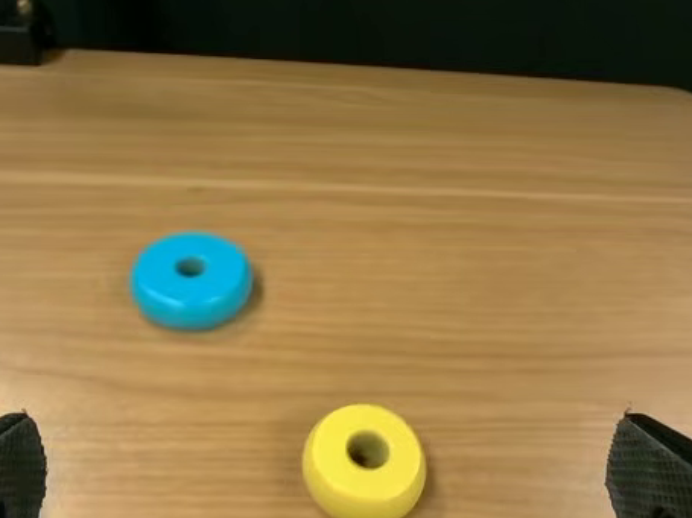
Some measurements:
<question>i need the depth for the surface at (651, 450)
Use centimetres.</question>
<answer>8.5 centimetres.</answer>
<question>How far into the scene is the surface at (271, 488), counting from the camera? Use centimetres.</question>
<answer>24.2 centimetres.</answer>
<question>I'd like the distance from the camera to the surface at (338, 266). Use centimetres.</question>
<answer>35.3 centimetres.</answer>
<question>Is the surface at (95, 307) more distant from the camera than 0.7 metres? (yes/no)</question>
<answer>No.</answer>
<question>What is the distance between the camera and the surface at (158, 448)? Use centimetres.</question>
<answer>24.9 centimetres.</answer>
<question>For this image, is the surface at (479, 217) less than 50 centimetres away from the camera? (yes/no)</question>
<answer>Yes.</answer>
